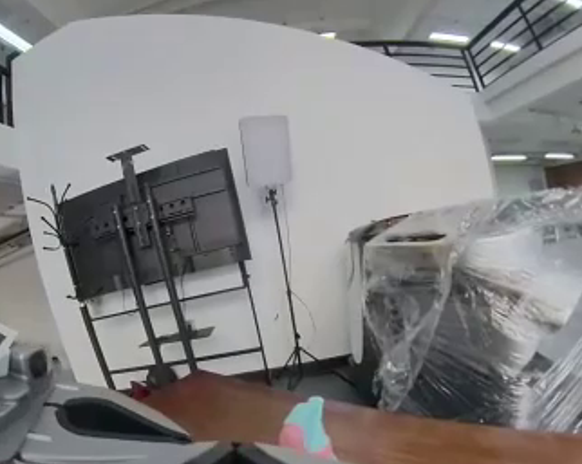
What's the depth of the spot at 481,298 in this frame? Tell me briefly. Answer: The z-distance from the camera to the spot at 481,298 is 0.45 metres.
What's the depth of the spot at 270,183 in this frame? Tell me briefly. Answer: The z-distance from the camera to the spot at 270,183 is 1.53 metres.
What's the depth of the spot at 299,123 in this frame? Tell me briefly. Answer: The z-distance from the camera to the spot at 299,123 is 1.81 metres.
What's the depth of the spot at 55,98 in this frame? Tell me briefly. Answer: The z-distance from the camera to the spot at 55,98 is 1.70 metres.
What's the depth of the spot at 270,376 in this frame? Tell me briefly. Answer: The z-distance from the camera to the spot at 270,376 is 1.61 metres.
